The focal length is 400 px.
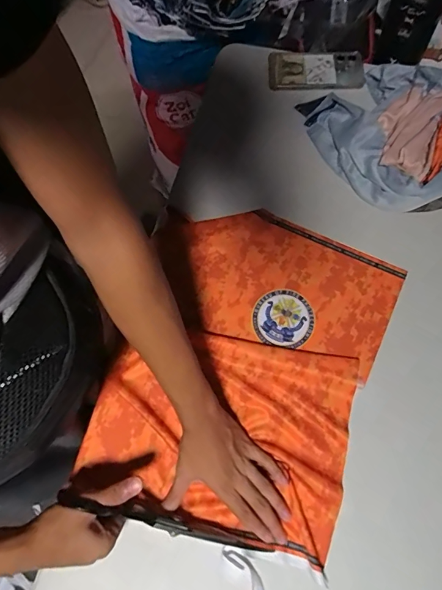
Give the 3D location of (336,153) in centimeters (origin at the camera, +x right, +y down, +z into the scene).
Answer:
(18.8, -22.9, 63.4)

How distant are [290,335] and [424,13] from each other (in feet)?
1.867

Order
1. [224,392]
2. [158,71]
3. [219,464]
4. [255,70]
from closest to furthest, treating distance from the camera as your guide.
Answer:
[219,464] < [224,392] < [255,70] < [158,71]

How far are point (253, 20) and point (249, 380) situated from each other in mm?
732

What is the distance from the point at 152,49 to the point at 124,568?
948 millimetres

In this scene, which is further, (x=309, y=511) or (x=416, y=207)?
(x=416, y=207)

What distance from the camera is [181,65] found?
934 mm

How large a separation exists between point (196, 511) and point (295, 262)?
13.91 inches

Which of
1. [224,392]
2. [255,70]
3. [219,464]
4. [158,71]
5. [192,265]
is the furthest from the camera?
[158,71]

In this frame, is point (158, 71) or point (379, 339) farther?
point (158, 71)

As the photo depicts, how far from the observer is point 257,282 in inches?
23.12

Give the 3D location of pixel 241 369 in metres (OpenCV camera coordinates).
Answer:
(0.029, 0.100, 0.548)

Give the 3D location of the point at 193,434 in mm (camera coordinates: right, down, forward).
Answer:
(-30, 156, 462)

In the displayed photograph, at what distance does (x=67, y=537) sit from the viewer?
0.407 metres

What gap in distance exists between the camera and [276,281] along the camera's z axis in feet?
1.916

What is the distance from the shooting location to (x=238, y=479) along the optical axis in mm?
480

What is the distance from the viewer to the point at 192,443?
46.6cm

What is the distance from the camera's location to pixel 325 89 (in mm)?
681

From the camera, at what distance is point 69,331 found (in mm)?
346

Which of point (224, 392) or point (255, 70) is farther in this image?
point (255, 70)

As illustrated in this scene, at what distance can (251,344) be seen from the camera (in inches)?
21.66

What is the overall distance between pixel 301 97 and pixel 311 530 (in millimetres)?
664

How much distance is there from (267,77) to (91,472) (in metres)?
0.684
